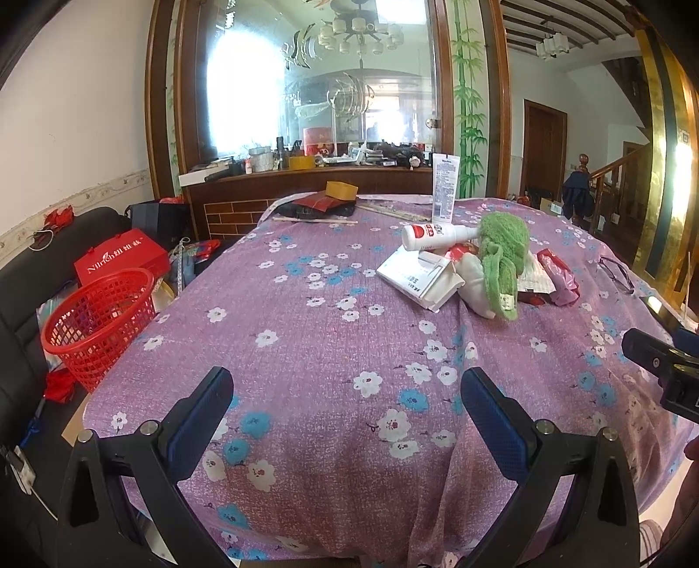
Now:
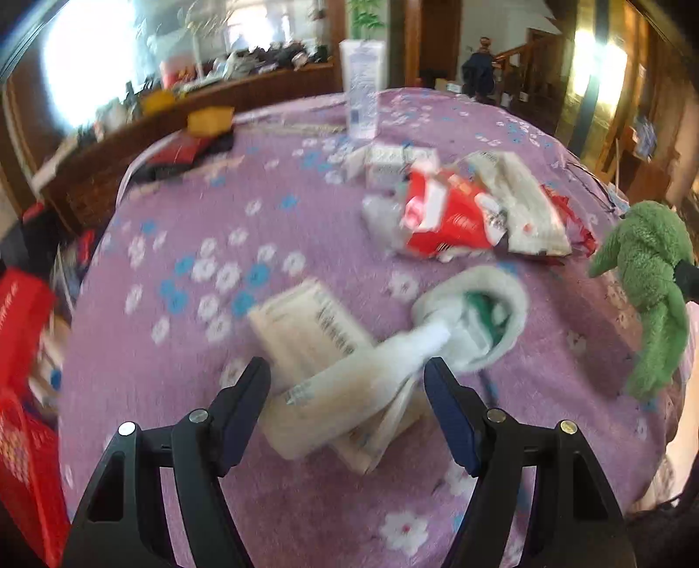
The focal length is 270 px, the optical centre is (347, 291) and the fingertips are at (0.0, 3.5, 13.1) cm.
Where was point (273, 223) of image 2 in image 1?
[365, 254]
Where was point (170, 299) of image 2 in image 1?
[292, 269]
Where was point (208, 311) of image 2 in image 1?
[314, 278]
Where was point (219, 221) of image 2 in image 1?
[333, 247]
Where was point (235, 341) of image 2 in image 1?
[324, 291]
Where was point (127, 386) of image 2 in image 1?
[247, 293]
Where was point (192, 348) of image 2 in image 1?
[298, 288]
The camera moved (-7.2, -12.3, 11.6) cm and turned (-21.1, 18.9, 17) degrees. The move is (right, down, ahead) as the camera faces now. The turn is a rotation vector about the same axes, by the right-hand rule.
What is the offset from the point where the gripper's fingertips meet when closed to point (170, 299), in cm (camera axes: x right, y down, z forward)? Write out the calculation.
Same point in image 1: (292, 269)
Lens distortion: noticeable, but triangulation still works here
Corrected for the turn = (292, 269) rotated by (21.1, -18.9, -17) degrees = (155, 188)
Parallax in y = 188 - 299 = -111 px
Pixels from centre = 188 - 291 = -103 px
Depth = (focal length * move down - pixels from centre * move ahead) / parallax = (270 * (-12.3) - (-103) * 11.6) / (-111) = (-3321 - (-1194.8)) / (-111) = -2126.2 / (-111) = 19.2 cm
Right of the camera: about -15.0 cm
Down from the camera: about 0.7 cm
Offset = (right, down, depth) - fingertips = (-15.0, 0.7, 19.2) - (0.0, 3.5, 13.1) = (-15.0, -2.8, 6.1) cm
Is that point where the fingertips would close? no
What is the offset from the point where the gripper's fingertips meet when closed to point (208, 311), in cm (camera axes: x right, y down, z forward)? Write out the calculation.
Same point in image 1: (314, 278)
Lens distortion: noticeable, but triangulation still works here
Corrected for the turn = (314, 278) rotated by (21.1, -18.9, -17) degrees = (189, 193)
Parallax in y = 193 - 311 = -118 px
Pixels from centre = 193 - 291 = -98 px
Depth = (focal length * move down - pixels from centre * move ahead) / parallax = (270 * (-12.3) - (-98) * 11.6) / (-118) = (-3321 - (-1136.8)) / (-118) = -2184.2 / (-118) = 18.5 cm
Right of the camera: about -10.6 cm
Down from the camera: about 1.5 cm
Offset = (right, down, depth) - fingertips = (-10.6, 1.5, 18.5) - (0.0, 3.5, 13.1) = (-10.6, -2.0, 5.4) cm
Is that point where the fingertips would close? no
